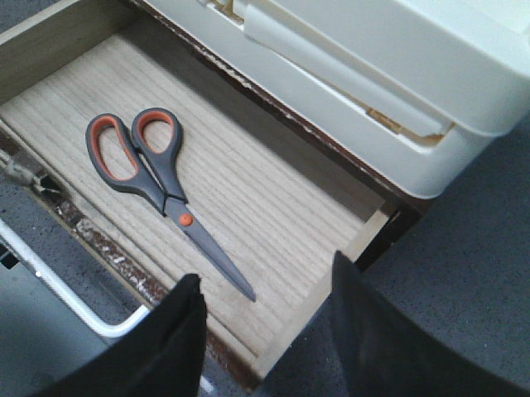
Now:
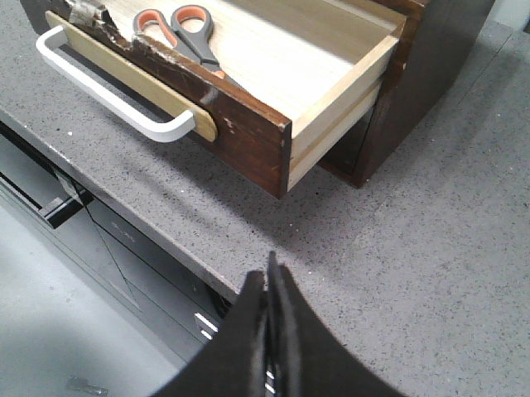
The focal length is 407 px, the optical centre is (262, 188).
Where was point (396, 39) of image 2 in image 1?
[385, 217]
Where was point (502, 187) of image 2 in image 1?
[479, 296]
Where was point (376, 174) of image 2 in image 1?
hidden
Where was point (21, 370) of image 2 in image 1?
out of view
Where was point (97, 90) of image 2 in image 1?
[37, 269]
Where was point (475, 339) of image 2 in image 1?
out of view
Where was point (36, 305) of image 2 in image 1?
out of view
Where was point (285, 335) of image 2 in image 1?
on the gripper
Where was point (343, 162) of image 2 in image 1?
hidden
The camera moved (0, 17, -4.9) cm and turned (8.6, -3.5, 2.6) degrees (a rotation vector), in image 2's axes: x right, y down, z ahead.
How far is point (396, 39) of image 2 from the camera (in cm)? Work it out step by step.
Match in image 1: (385, 217)
Lens distortion: small
With the camera's turn undone = (385, 217) rotated by (-8.6, 3.5, -2.6) degrees = (418, 274)
Disparity in y = 274 − 39 = 235 px
Pixels from centre = 274 − 188 = 86 px
Depth = (focal length × move down − pixels from centre × move ahead) ÷ disparity = (407 × 17 − 86 × (-4.9)) ÷ 235 = (6919 − (-421.4)) ÷ 235 = 7340.4 ÷ 235 = 31.2 cm
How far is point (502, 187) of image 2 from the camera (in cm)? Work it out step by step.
Match in image 1: (479, 296)
Lens distortion: small
With the camera's turn undone = (479, 296) rotated by (-8.6, 3.5, -2.6) degrees = (531, 358)
Disparity in y = 358 − 187 = 171 px
Pixels from centre = 358 − 188 = 170 px
Depth = (focal length × move down − pixels from centre × move ahead) ÷ disparity = (407 × 17 − 170 × (-4.9)) ÷ 171 = (6919 − (-833)) ÷ 171 = 7752 ÷ 171 = 45.3 cm
